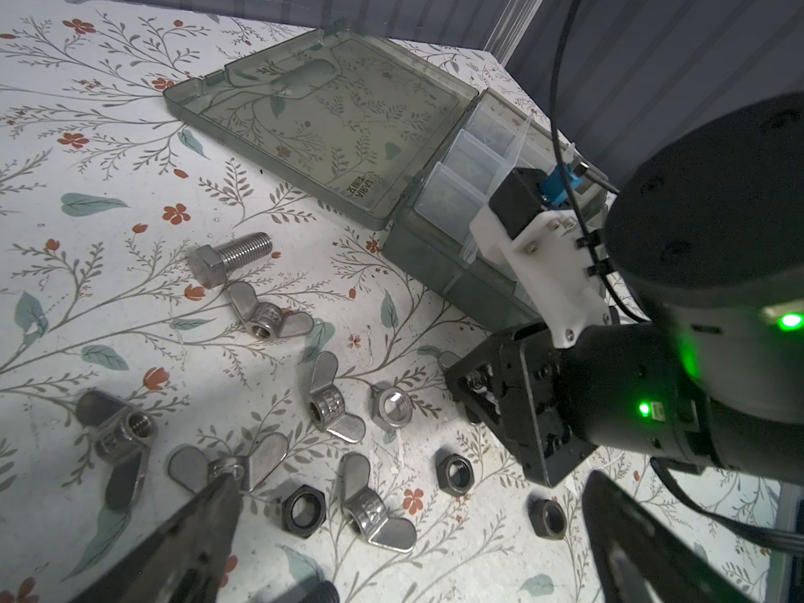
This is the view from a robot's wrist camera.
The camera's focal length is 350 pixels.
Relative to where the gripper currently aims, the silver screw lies 114 millimetres left and 8 millimetres up.
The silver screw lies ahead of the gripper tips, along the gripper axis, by 149 millimetres.
